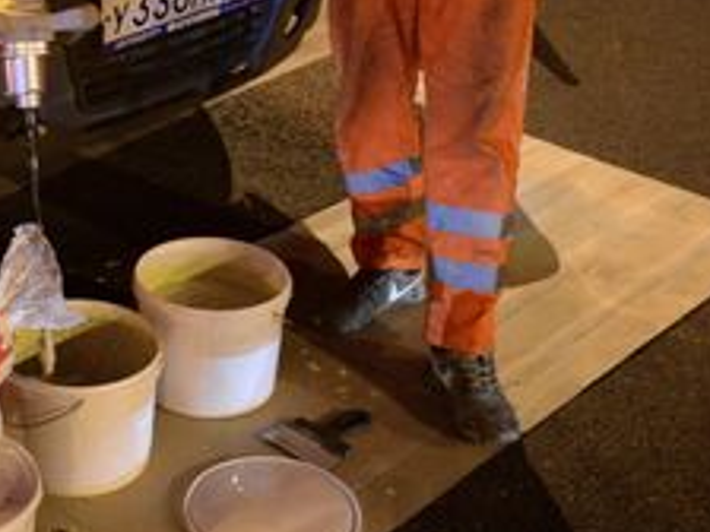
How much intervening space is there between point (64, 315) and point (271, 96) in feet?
7.67

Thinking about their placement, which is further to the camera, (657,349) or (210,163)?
(210,163)

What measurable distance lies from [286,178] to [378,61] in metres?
1.05

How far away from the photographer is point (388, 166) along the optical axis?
11.7 ft

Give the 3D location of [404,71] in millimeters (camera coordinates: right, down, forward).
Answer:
(105, -427, 3408)

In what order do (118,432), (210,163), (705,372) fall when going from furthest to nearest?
(210,163)
(705,372)
(118,432)

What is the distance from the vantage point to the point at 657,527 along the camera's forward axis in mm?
3104

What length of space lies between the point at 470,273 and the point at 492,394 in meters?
0.25

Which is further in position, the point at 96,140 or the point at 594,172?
the point at 594,172

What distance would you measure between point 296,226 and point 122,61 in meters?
0.90

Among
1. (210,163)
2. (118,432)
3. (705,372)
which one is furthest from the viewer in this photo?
(210,163)

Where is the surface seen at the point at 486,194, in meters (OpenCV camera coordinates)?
(0.27, -0.15, 3.25)

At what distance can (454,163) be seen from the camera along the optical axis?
3.26 m

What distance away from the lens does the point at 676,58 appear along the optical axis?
5.52 meters

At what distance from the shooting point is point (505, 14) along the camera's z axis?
10.5 feet

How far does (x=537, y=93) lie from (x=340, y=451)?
227 cm

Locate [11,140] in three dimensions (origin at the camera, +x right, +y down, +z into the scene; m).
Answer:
(-0.71, -0.26, 3.14)

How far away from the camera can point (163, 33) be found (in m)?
3.45

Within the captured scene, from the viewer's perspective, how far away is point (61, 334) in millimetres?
3015

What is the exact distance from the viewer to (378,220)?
11.9ft

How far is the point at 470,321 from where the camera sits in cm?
331

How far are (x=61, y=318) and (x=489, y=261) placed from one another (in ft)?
3.25

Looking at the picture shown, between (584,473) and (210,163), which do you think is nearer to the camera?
(584,473)
